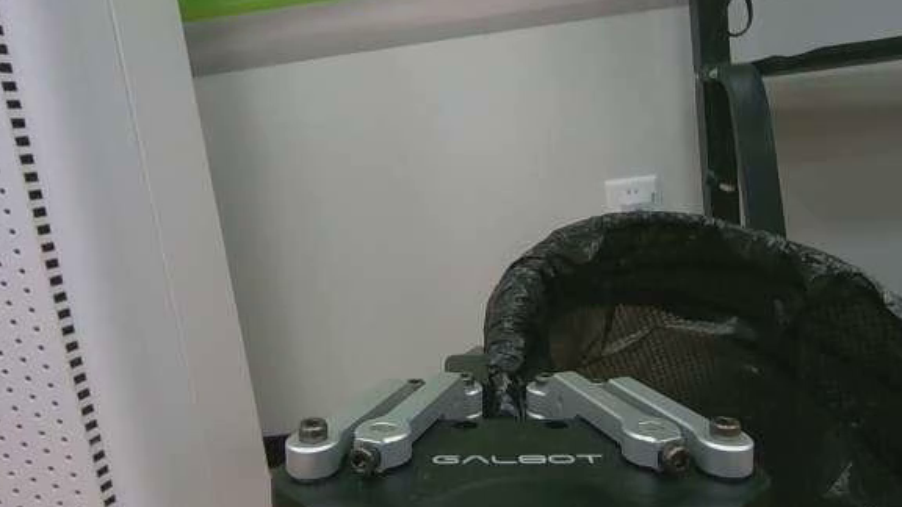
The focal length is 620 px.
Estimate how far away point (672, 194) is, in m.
1.001
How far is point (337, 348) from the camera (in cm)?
106.3
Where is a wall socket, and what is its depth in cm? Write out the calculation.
Location: (636, 193)
Endpoints: (607, 196), (658, 191)
Apparent size = sqrt((658 - 607)^2 + (196 - 191)^2) = 51 px
True size: about 8.3 cm
Depth = focal length * true size / apparent size = 620 * 8.3 / 51 = 100.9 cm
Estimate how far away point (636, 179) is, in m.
0.993
